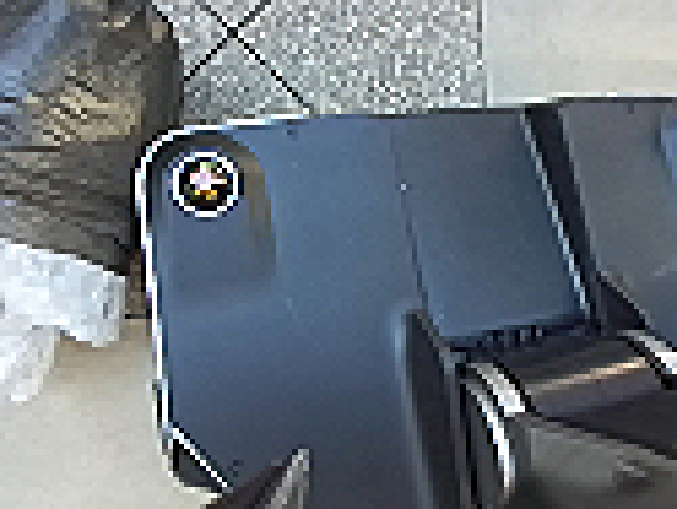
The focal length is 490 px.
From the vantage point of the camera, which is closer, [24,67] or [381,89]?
[24,67]

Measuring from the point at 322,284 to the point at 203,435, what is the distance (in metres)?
0.159

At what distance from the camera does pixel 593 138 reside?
1.705ft

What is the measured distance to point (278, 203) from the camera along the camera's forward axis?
0.443m

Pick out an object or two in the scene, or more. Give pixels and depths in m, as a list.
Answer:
- dark trash bag [56, 116]: 0.450 m

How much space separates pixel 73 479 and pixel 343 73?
0.672 meters

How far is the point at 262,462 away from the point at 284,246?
0.599 ft

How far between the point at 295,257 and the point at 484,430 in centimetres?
21.2

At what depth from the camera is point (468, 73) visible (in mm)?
802

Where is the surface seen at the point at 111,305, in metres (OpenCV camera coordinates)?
(-0.222, 0.050, 0.498)

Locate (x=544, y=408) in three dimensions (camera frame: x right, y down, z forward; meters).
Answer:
(0.152, 0.114, 0.352)

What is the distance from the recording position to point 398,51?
30.47 inches

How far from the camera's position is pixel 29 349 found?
0.532m

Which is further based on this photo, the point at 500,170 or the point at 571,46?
the point at 571,46

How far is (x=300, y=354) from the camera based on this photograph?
0.432 metres

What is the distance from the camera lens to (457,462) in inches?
14.63

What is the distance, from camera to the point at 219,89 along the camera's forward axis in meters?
0.712
